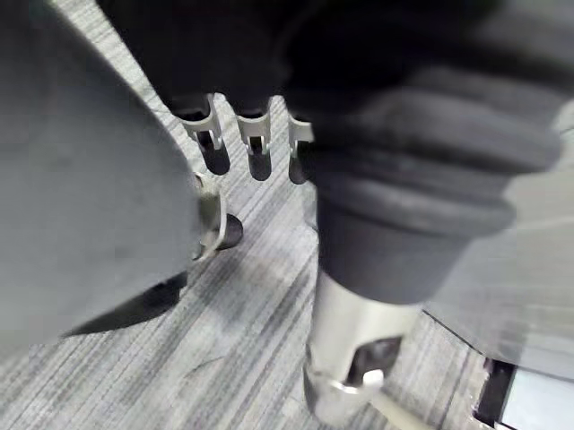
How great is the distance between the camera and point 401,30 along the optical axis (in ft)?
0.14

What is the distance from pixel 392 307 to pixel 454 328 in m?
0.58

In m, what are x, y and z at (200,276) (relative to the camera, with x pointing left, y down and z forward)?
(0.160, 0.090, 0.464)

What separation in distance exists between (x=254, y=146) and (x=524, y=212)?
0.694ft

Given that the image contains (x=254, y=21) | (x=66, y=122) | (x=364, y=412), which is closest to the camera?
(x=254, y=21)

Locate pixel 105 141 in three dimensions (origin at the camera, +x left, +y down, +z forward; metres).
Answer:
(0.062, -0.027, 0.089)

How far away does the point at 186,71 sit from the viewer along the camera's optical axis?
7.4 centimetres

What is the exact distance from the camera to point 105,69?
3.85 inches

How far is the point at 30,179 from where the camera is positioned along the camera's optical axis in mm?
69

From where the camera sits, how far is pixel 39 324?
0.09 metres

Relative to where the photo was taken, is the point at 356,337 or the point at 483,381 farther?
the point at 483,381

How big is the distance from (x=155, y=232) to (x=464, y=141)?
4.63 inches

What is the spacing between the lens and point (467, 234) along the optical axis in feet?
0.20

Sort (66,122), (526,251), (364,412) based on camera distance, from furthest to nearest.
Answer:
(364,412), (526,251), (66,122)

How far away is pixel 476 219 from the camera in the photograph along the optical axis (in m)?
0.06

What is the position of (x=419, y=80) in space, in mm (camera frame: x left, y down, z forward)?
(-22, -25, 47)

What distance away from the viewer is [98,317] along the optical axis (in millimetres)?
119

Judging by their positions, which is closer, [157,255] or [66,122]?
[66,122]

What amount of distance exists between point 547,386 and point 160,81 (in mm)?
736

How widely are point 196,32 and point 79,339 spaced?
0.52 metres

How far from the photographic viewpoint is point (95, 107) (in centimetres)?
8.7

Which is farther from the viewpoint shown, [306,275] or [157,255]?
[306,275]

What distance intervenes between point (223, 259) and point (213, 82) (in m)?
0.43
